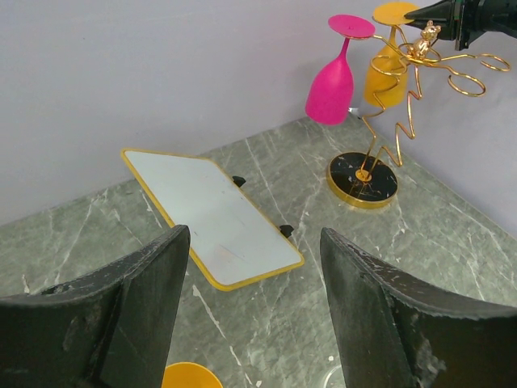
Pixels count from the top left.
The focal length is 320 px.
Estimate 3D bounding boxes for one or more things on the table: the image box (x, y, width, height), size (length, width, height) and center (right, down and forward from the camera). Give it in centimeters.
1. white board with yellow edge: [122, 150, 182, 141]; [28.6, 16.8, 13.6]; [-7.3, 3.5, 52.4] cm

